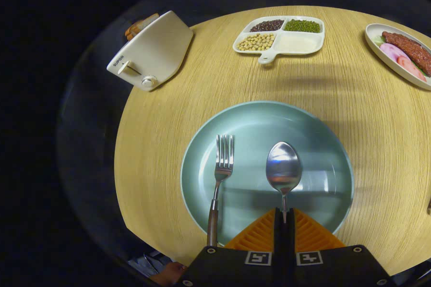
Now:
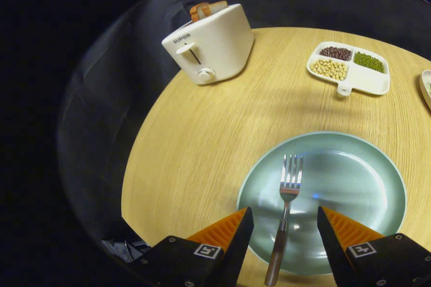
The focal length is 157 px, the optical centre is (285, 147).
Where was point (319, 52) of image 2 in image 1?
[250, 30]
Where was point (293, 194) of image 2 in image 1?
[225, 174]
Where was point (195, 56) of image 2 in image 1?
[134, 70]
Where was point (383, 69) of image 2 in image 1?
[318, 29]
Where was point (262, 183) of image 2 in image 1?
[200, 166]
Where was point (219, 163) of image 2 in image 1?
[171, 156]
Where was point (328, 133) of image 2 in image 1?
[245, 105]
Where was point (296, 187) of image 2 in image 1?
[229, 168]
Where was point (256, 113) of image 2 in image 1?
[192, 102]
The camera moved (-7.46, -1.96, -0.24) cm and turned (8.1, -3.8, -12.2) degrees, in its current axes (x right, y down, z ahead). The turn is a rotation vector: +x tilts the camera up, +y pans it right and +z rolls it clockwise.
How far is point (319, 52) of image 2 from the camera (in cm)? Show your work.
In image 1: (250, 30)
Lens distortion: too large to triangulate
Estimated depth ≈ 27.5 cm
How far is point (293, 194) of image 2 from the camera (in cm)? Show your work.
In image 1: (225, 174)
Lens distortion: too large to triangulate
Estimated depth ≈ 18.0 cm
